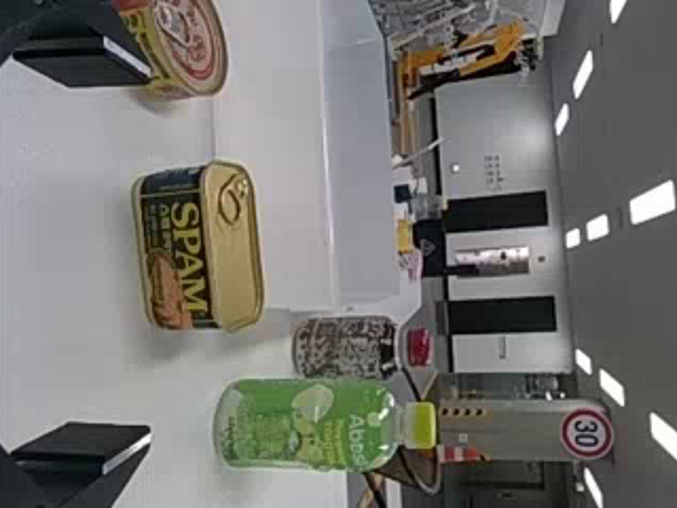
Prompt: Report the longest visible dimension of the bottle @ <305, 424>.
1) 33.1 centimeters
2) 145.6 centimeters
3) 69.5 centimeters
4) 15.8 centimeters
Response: 4

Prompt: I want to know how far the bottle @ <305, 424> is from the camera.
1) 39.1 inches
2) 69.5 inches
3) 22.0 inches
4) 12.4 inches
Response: 4

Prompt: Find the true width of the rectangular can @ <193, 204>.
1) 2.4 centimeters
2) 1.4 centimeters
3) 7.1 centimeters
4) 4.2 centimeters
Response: 3

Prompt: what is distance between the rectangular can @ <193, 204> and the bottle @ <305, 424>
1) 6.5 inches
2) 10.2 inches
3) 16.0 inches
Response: 1

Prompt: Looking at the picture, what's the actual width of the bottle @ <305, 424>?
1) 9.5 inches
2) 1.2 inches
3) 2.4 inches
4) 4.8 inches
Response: 3

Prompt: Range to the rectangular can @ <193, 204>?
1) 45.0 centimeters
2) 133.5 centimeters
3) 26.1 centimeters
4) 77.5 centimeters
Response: 3

